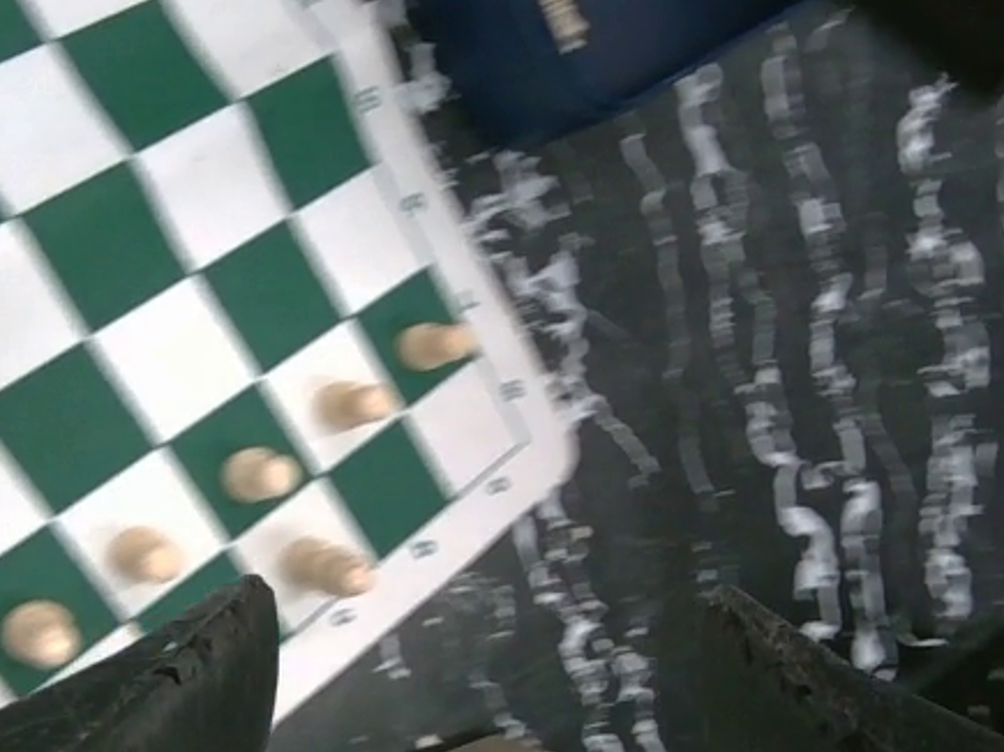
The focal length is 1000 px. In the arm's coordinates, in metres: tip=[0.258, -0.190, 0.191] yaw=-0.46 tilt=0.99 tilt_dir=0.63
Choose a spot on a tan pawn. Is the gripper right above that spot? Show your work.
Tan pawn: at (261, 474)
Where the gripper would land: (143, 523)
Error right in the image ≈ 0.027 m
Error up in the image ≈ 0.015 m
Image right, in the arm's axes = (cos(yaw), sin(yaw)) = (cos(-0.46), sin(-0.46)) = (0.896, -0.444)
Image up, in the arm's axes = (-sin(yaw), cos(yaw)) = (0.444, 0.896)
Move = error right * image right + error up * image up = 0.027 * (0.896, -0.444) + 0.015 * (0.444, 0.896) = (0.031, 0.001) m
New position = tip + move = (0.258, -0.190) + (0.031, 0.001) = (0.289, -0.189) m
Length of the move = sqrt(0.031^2 + 0.001^2) = 0.031 m
Lined up (within 0.02 m)? 0.031 >= 0.02, so no
